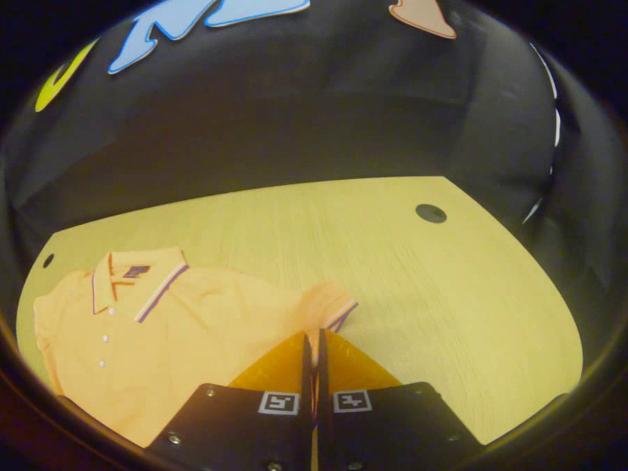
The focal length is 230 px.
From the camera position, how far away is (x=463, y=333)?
0.513ft

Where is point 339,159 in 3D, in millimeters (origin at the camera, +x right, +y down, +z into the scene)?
(44, -149, 361)

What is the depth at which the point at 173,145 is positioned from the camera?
27.8 cm

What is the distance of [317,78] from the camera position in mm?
244

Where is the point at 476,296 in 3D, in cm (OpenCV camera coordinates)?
(17.9, 7.4, 18.7)

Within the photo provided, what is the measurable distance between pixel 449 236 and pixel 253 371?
11.50 inches

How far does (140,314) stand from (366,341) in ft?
0.785

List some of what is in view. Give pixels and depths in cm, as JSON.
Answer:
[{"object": "wooden table", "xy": [408, 291], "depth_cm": 20.3}, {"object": "orange polo shirt", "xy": [173, 339], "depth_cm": 15.7}]

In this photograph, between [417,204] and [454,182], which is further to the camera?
[454,182]

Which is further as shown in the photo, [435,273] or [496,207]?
[496,207]

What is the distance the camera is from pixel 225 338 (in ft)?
0.542

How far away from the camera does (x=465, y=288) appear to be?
19.7 centimetres

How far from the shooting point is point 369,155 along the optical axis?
1.184 ft

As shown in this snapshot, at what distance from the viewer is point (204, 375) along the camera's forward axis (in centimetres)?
13.1

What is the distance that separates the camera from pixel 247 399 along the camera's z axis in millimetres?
59

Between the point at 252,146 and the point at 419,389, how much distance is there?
371 mm

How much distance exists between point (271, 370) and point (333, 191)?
12.67 inches

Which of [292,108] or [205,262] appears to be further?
[292,108]
